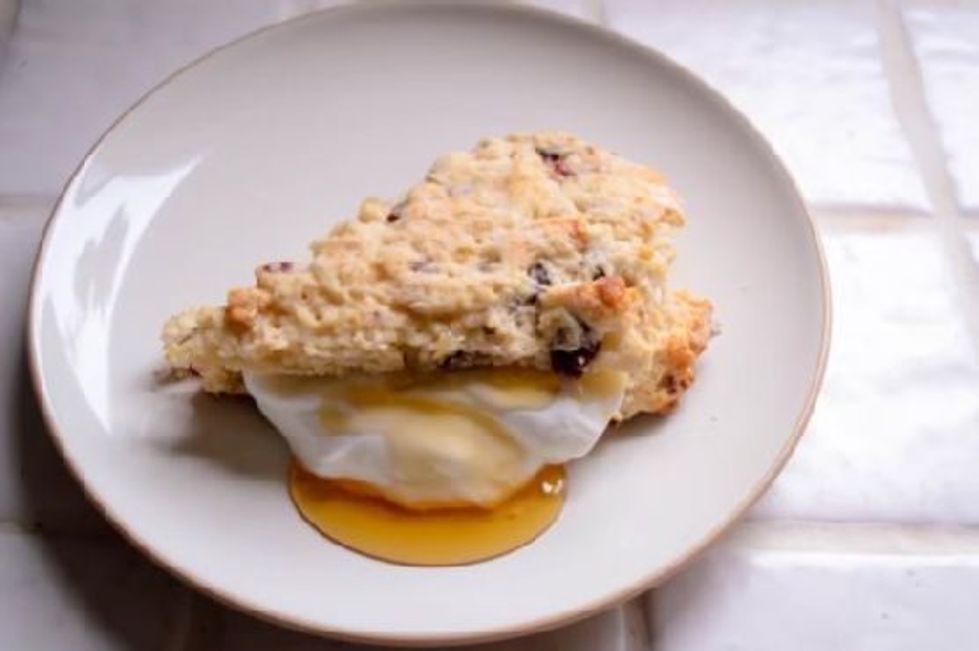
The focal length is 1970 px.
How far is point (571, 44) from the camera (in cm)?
51.3
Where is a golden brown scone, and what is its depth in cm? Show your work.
Pixel: (476, 282)
Edges: (164, 329), (671, 250)
Span in pixels = sqrt((671 - 164)**2 + (329 - 250)**2) = 513 px
Real span ~ 11.0 cm
Depth = focal length * real span / span in pixels = 1970 * 11.0 / 513 = 42.2 cm
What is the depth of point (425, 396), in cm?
41.7
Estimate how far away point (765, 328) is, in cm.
45.0
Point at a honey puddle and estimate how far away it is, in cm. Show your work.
Pixel: (426, 525)
Edges: (296, 507), (553, 521)
Span in pixels = sqrt((553 - 296)**2 + (521 - 507)**2) = 257 px
Real span ~ 5.5 cm
Depth = focal length * real span / span in pixels = 1970 * 5.5 / 257 = 42.2 cm
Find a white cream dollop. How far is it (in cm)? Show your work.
Pixel: (439, 430)
Edges: (277, 426), (604, 426)
Span in pixels = 604 - 277 = 327 px
Real span ~ 6.9 cm
Depth = focal length * real span / span in pixels = 1970 * 6.9 / 327 = 41.6 cm
